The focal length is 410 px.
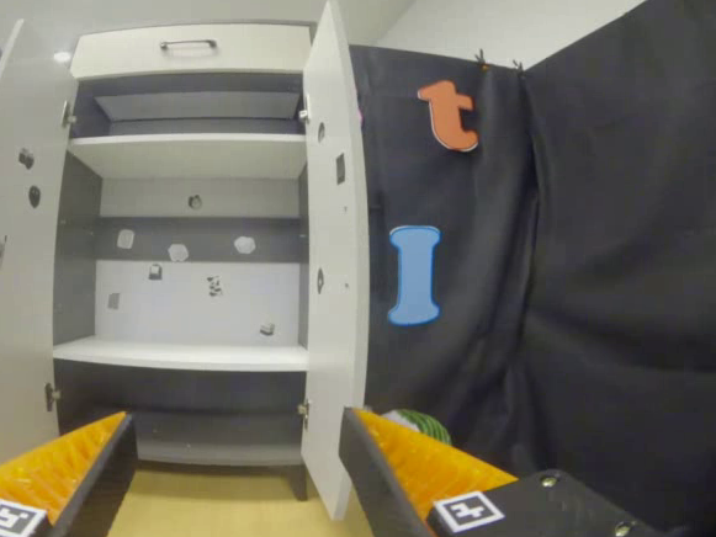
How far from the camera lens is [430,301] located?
1.133 meters

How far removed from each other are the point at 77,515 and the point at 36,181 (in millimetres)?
642

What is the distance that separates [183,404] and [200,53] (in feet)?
3.162

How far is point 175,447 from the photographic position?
0.672 metres

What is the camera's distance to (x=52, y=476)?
7.5cm

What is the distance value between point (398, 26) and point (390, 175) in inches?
83.56

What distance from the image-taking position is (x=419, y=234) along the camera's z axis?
1.127 meters

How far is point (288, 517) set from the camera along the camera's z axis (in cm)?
59.2

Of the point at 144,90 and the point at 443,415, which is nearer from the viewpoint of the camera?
the point at 144,90

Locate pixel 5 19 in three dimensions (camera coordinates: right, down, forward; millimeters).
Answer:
(-2087, -1919, 1264)

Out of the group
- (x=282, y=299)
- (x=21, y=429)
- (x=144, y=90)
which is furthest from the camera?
(x=282, y=299)

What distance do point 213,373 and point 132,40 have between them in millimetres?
943

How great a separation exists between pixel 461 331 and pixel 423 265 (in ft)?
0.834

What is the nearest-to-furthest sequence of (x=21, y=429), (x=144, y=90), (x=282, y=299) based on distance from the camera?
(x=21, y=429), (x=144, y=90), (x=282, y=299)

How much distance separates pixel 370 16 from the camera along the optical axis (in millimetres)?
2440

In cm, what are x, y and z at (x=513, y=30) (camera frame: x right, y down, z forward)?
(82.5, -116.8, 140.3)

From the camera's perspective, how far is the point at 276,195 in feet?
3.181

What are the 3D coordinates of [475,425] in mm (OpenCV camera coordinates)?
(420, 568, 1175)

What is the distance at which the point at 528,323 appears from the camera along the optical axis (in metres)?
1.189

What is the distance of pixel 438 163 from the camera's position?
1158 mm

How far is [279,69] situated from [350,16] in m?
2.379

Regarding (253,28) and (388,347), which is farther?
(388,347)

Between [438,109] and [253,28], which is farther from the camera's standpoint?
[438,109]
